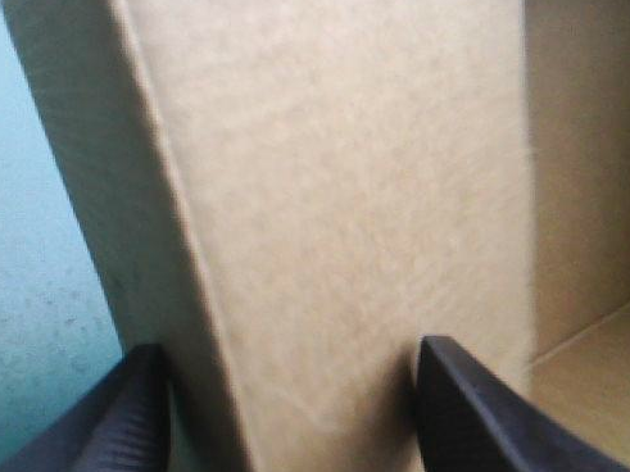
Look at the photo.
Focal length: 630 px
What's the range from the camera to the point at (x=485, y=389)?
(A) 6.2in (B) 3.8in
(B)

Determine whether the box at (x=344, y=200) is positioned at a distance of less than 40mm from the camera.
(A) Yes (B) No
(B)

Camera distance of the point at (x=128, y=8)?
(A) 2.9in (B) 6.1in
(A)

